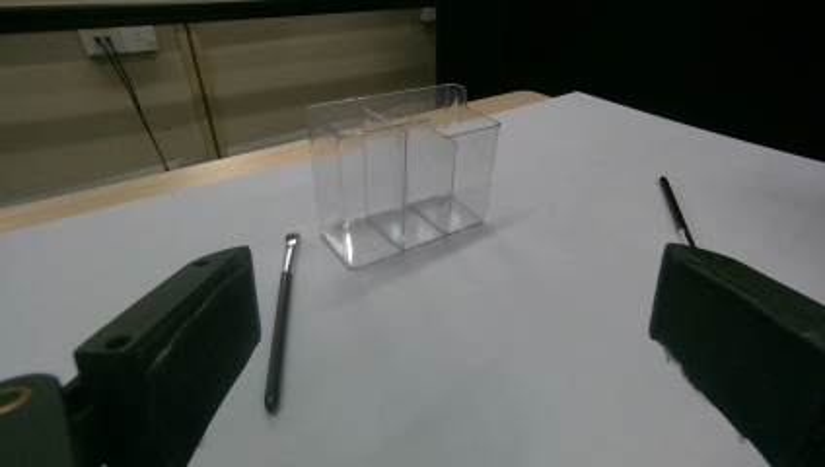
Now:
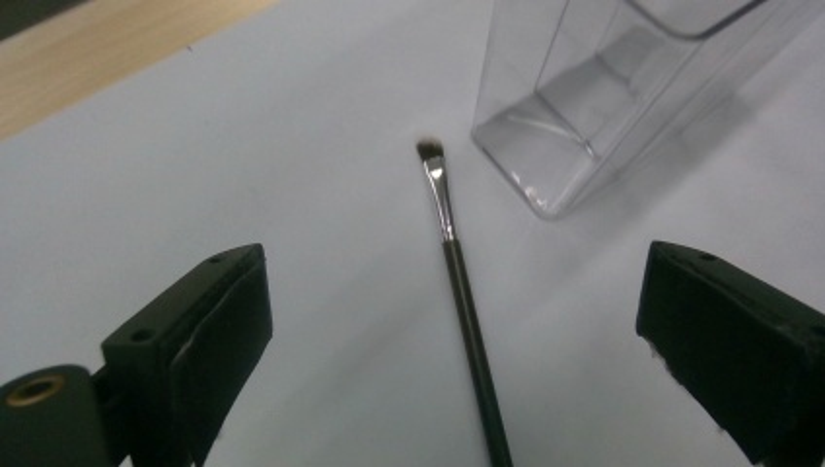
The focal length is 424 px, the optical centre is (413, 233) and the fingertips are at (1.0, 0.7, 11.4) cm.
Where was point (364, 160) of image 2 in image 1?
[251, 241]
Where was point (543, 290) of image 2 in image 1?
[338, 302]
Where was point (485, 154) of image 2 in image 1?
[325, 242]
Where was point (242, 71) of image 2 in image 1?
[198, 202]
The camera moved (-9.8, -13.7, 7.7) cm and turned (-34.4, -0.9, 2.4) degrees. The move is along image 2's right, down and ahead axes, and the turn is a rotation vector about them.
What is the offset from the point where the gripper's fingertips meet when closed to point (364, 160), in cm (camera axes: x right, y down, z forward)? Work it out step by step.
Match in image 1: (251, 241)
Lens distortion: small
Without the rotation = (251, 241) rotated by (34.4, 0.9, -2.4) degrees = (223, -36)
Parallax in y = -36 − 160 = -196 px
Pixels from centre = -36 − 233 = -269 px
Depth = (focal length × move down − pixels from centre × move ahead) ÷ parallax = (424 × (-13.7) − (-269) × 7.7) ÷ (-196) = (-5808.8 − (-2071.3)) ÷ (-196) = -3737.5 ÷ (-196) = 19.1 cm
Right of the camera = (x − centre x) × depth ÷ focal length = (364 − 413) × 19.1 ÷ 424 = -2.2 cm
Down from the camera = (y − centre y) × depth ÷ focal length = (160 − 233) × 19.1 ÷ 424 = -3.3 cm
Offset = (right, down, depth) − fingertips = (-2.2, -3.3, 19.1) − (1.0, 0.7, 11.4) = (-3.2, -4.0, 7.7) cm
Would closing now pinch that exact spot? no
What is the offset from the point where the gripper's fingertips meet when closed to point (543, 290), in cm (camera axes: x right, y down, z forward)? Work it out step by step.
Match in image 1: (338, 302)
Lens distortion: small
Without the rotation = (338, 302) rotated by (34.4, 0.9, -2.4) degrees = (336, 38)
Parallax in y = 38 − 290 = -252 px
Pixels from centre = 38 − 233 = -195 px
Depth = (focal length × move down − pixels from centre × move ahead) ÷ parallax = (424 × (-13.7) − (-195) × 7.7) ÷ (-252) = (-5808.8 − (-1501.5)) ÷ (-252) = -4307.3 ÷ (-252) = 17.1 cm
Right of the camera = (x − centre x) × depth ÷ focal length = (543 − 413) × 17.1 ÷ 424 = 5.2 cm
Down from the camera = (y − centre y) × depth ÷ focal length = (290 − 233) × 17.1 ÷ 424 = 2.3 cm
Offset = (right, down, depth) − fingertips = (5.2, 2.3, 17.1) − (1.0, 0.7, 11.4) = (4.2, 1.6, 5.7) cm
Would closing now pinch that exact spot? no
